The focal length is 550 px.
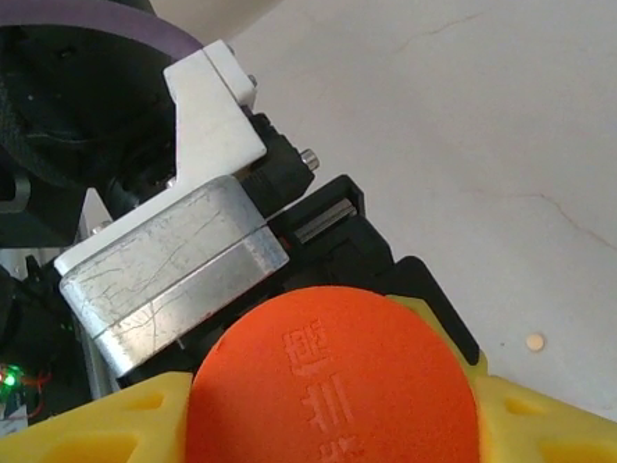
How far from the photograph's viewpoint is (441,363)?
0.277 ft

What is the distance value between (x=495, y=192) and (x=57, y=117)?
35.1 cm

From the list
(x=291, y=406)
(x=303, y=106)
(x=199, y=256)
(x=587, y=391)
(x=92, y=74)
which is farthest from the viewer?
(x=303, y=106)

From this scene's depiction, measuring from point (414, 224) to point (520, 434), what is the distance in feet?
1.28

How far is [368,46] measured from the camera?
565 mm

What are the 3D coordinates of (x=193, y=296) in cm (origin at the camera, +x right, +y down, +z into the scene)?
(-2.2, 1.3, 10.8)

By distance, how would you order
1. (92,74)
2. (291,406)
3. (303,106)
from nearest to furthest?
(291,406) → (92,74) → (303,106)

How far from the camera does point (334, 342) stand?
87 mm

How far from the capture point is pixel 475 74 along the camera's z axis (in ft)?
1.61

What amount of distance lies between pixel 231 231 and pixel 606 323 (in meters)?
0.34

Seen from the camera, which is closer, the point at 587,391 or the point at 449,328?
the point at 449,328

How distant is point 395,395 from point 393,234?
0.38m

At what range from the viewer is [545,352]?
372mm

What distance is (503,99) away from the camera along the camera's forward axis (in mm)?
467

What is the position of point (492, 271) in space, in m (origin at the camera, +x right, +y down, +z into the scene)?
(0.140, 0.030, 0.411)

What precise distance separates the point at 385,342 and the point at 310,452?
0.78 inches

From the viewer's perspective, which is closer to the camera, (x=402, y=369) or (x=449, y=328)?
(x=402, y=369)

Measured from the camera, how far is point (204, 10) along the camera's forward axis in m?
0.70

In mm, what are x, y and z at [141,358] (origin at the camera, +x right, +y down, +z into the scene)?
(-32, 24, 106)

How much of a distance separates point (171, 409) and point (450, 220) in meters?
0.39

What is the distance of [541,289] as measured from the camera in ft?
1.28

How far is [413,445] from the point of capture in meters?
0.08
